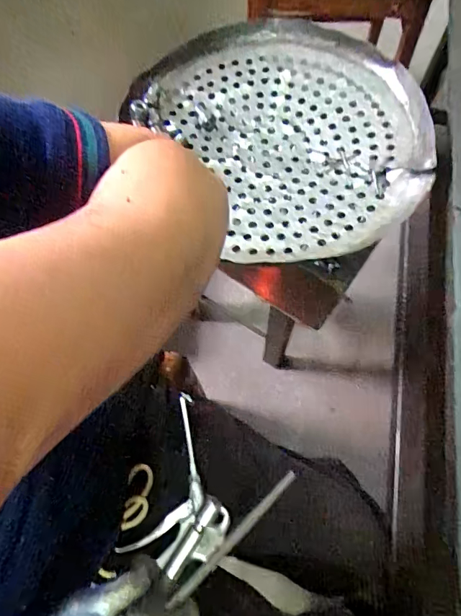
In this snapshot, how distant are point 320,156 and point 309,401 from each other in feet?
1.89

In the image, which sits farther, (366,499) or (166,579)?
(366,499)

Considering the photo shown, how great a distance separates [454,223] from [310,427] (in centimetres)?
60.4

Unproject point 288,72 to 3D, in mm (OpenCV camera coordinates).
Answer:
(82, -334, 612)

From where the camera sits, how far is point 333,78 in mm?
618

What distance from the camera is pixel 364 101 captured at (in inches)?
22.71

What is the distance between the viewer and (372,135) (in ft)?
1.84

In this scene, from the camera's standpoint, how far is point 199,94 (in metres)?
0.60

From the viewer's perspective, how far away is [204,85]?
0.62m

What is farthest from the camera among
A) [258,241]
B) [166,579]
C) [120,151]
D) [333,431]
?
[333,431]

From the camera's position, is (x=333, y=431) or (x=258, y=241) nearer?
(x=258, y=241)

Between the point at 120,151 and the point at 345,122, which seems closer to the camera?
the point at 120,151

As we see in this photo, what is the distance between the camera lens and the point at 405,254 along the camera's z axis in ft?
3.31

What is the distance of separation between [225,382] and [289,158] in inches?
22.94

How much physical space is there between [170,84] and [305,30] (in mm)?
192

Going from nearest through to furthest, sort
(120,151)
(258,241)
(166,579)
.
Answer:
(120,151)
(166,579)
(258,241)

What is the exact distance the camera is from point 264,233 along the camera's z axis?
1.688ft

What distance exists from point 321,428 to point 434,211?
51.6 cm

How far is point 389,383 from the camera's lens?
0.91m

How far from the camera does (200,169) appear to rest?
0.23 meters

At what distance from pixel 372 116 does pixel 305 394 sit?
598mm

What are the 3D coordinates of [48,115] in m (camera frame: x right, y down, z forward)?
(-0.084, -0.089, 0.199)

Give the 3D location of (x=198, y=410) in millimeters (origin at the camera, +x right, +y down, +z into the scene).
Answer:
(-40, 127, 535)
